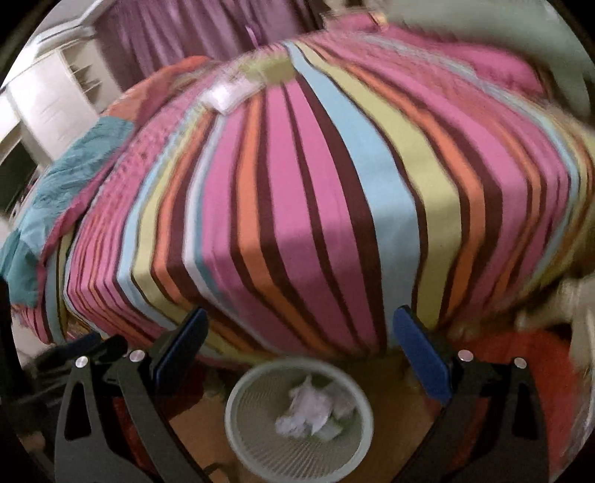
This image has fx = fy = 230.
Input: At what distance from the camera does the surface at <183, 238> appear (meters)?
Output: Maybe 0.181 meters.
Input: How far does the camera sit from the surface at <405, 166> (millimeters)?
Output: Approximately 149 millimeters.
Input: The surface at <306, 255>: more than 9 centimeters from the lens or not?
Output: Yes
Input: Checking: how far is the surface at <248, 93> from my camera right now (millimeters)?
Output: About 322 millimeters from the camera.
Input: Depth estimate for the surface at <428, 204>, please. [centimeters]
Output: It's roughly 13.5 centimeters from the lens.
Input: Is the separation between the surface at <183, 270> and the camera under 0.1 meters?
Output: No
